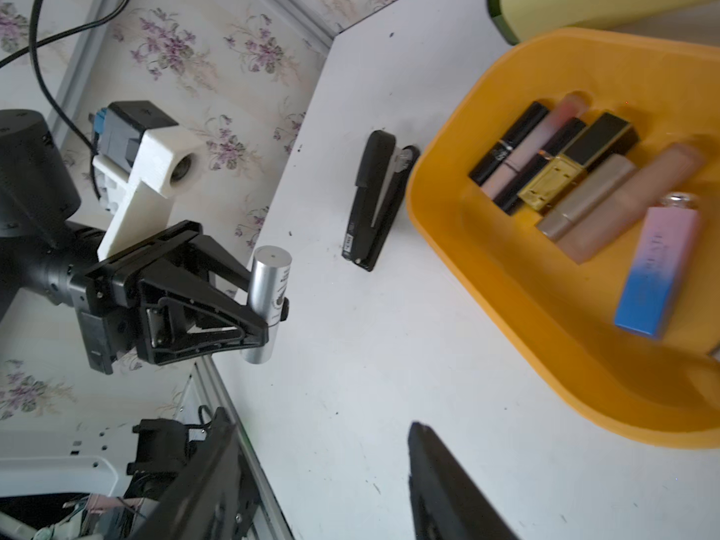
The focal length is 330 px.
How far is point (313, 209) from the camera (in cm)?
56.6
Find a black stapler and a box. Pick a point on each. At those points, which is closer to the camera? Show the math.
Black stapler: pixel (378, 199), depth: about 39.2 cm
Box: pixel (507, 287), depth: about 25.7 cm
Comparison: 25.7 < 39.2
Answer: box
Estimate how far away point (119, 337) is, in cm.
19.8
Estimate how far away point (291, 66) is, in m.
0.759
